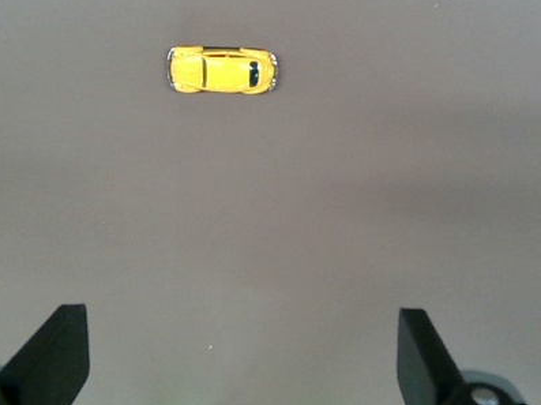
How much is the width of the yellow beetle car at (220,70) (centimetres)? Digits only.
4.6
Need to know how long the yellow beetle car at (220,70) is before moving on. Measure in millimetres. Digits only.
112
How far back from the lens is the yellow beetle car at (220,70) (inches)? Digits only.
20.5
